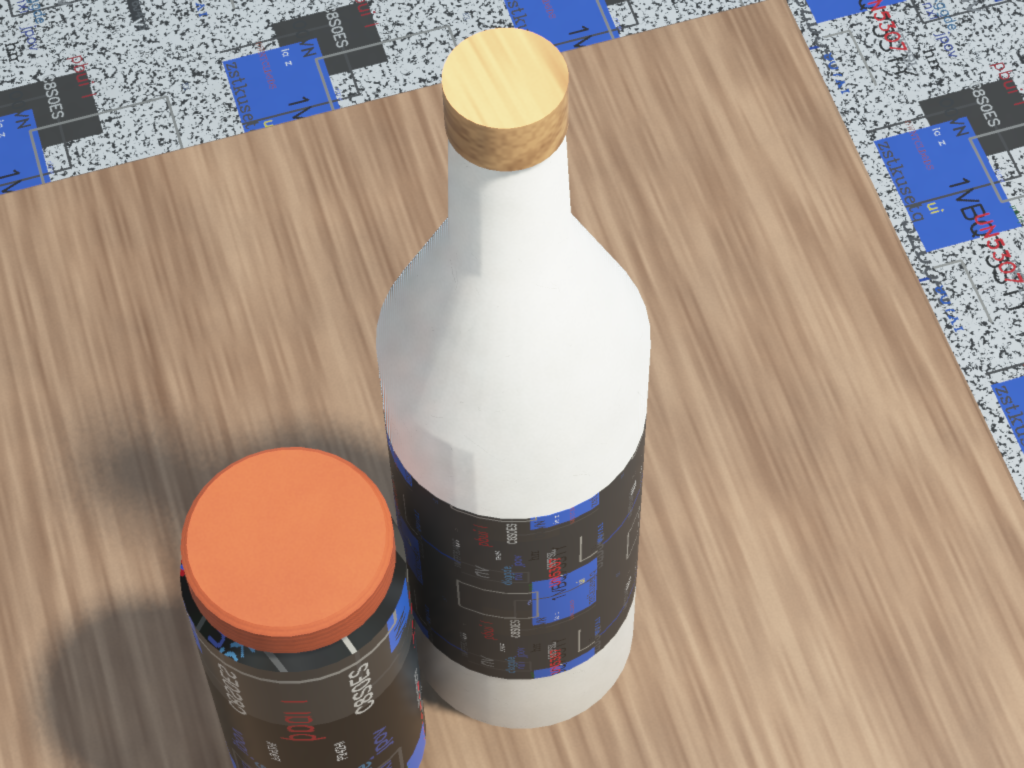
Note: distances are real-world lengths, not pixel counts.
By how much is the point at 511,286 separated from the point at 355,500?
0.10m

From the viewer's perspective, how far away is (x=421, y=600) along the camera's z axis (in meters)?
0.77

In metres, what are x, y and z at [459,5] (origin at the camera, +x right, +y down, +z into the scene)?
(-0.042, -0.301, 1.942)

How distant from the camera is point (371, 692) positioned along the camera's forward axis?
28.24 inches

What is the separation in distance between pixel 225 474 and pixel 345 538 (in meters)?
0.04

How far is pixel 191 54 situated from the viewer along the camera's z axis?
192.1 cm

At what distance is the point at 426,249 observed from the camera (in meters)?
0.65

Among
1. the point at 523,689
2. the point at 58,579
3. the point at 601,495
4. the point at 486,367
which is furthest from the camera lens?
the point at 58,579

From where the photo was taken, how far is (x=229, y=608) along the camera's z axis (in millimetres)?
674

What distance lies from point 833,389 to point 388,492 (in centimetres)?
16.5

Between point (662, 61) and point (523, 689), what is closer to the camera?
point (523, 689)

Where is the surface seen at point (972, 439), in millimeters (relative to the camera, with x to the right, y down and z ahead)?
(164, 20, 868)

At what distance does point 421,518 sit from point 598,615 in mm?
80

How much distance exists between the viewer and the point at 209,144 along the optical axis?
0.94m

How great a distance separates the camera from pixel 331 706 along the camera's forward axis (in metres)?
0.71

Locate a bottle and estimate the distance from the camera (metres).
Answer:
(515,408), 0.645 metres

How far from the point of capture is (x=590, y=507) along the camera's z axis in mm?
693
